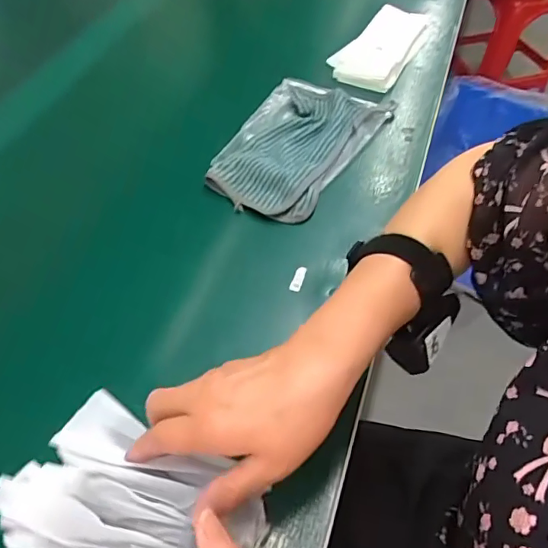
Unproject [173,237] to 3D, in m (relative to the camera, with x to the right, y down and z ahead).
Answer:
(-0.326, -0.118, 1.611)

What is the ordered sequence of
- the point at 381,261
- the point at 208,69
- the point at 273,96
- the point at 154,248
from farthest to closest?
1. the point at 154,248
2. the point at 208,69
3. the point at 273,96
4. the point at 381,261

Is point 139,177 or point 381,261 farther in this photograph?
point 139,177

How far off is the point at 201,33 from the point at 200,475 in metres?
1.32

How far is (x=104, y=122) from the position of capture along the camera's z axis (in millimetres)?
1345

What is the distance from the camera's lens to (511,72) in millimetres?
1811

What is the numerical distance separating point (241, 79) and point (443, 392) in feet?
3.86

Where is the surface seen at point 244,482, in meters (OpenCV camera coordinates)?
(-0.017, 0.119, 0.286)

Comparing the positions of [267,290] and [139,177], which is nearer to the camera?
[267,290]

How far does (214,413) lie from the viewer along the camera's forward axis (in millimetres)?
292

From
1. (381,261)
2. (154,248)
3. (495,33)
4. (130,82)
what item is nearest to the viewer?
(381,261)

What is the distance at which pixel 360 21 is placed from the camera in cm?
113.4

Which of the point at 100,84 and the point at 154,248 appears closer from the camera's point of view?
the point at 100,84

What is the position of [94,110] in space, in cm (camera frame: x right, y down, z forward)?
(-48.1, -43.6, 132.7)

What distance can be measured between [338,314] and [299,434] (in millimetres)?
79

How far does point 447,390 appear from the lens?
637 millimetres

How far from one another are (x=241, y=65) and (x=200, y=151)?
27.9cm

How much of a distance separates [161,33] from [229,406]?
127.8cm

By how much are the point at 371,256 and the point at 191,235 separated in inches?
51.85

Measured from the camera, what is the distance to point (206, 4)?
1.30 meters

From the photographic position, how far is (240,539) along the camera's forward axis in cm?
31.9

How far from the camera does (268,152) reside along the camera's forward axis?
1.855ft

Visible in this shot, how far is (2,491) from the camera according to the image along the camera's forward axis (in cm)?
30.9
